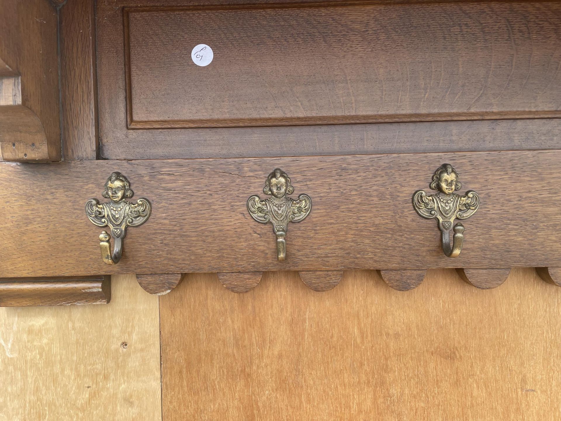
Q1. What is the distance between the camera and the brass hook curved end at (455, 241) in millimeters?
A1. 570

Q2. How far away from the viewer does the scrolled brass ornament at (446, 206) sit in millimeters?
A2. 595

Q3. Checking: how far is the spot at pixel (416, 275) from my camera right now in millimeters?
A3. 610

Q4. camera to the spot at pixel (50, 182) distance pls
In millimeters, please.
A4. 598

